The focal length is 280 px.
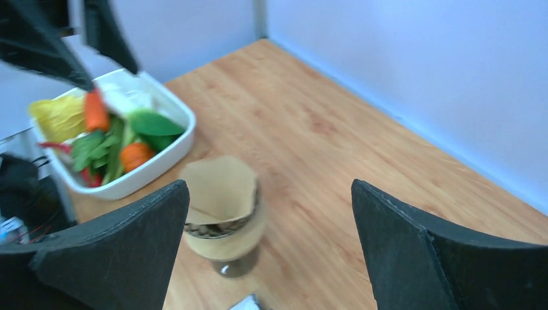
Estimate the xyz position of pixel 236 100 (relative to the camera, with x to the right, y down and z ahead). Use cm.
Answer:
(-9.4, -14.6, 76.4)

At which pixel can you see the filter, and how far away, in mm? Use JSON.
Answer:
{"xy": [220, 190], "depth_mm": 392}

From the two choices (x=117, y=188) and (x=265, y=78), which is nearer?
(x=117, y=188)

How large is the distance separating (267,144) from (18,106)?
62.9 cm

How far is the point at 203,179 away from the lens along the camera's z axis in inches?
14.88

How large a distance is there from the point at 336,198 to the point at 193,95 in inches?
19.17

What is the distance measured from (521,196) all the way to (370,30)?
0.468 m

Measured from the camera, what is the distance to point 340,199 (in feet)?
1.832

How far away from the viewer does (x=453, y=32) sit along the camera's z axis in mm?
510

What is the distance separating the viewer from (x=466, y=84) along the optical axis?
1.757ft

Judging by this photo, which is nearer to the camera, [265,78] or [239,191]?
[239,191]

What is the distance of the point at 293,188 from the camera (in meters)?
0.578

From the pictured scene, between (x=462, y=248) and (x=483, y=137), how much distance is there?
2.077 ft

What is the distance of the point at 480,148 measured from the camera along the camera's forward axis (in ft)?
1.889

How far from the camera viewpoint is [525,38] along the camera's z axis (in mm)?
435

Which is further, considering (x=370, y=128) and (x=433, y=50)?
(x=370, y=128)

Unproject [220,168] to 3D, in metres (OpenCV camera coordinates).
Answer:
(-0.069, 0.021, 0.379)

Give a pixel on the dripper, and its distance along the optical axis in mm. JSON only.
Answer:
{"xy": [226, 244], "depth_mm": 354}

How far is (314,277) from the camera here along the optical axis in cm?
46.7
